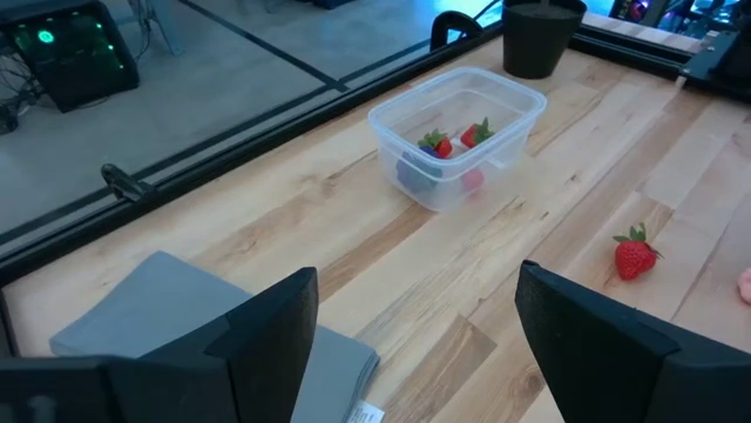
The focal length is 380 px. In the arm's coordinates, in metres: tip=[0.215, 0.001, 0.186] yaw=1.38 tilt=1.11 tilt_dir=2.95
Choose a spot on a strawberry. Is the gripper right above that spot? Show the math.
Strawberry: at (637, 256)
Where the gripper would land: below the picture
Gap right in the picture ≈ 0.222 m
Gap up in the picture ≈ 0.144 m
Picture right, in the arm's axes = (cos(yaw), sin(yaw)) = (cos(1.38), sin(1.38)) = (0.190, 0.982)
Picture up, in the arm's axes = (-sin(yaw), cos(yaw)) = (-0.982, 0.190)
Move = gap right · picture right + gap up · picture up = 0.222 · (0.190, 0.982) + 0.144 · (-0.982, 0.190) = (-0.099, 0.245) m
Target = tip + move = (0.215, 0.001) + (-0.099, 0.245) = (0.116, 0.246) m
Distance to move = √((-0.099)² + 0.245²) = 0.264 m
Lined up (within 0.02 m)? 0.264 ≥ 0.02, so no
